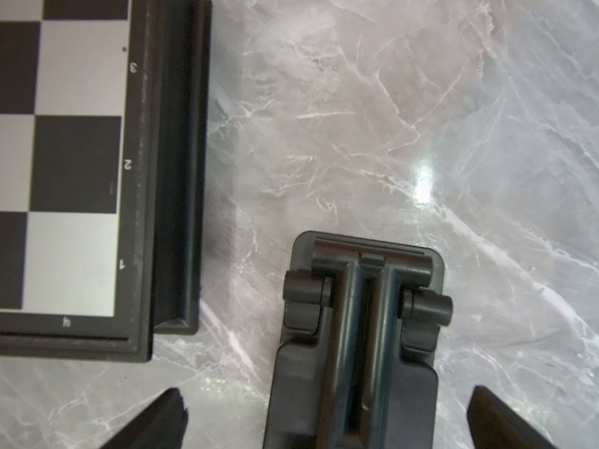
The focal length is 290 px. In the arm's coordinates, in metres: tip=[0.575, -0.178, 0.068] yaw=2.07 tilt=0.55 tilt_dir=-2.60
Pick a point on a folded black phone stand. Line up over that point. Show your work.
Folded black phone stand: pixel (354, 365)
Where the gripper would land: (329, 382)
Offset right in the image ~ 0.010 m
Offset up in the image ~ 0.005 m
Image right, in the arm's axes = (cos(yaw), sin(yaw)) = (cos(2.07), sin(2.07)) = (-0.479, 0.878)
Image up, in the arm's axes = (-sin(yaw), cos(yaw)) = (-0.878, -0.479)
Move = offset right * image right + offset up * image up = 0.010 * (-0.479, 0.878) + 0.005 * (-0.878, -0.479) = (-0.009, 0.006) m
Target = tip + move = (0.575, -0.178) + (-0.009, 0.006) = (0.566, -0.172) m
Length of the move = sqrt((-0.009)**2 + 0.006**2) = 0.011 m
Already lined up (within 0.02 m)? 0.011 < 0.02, so yes
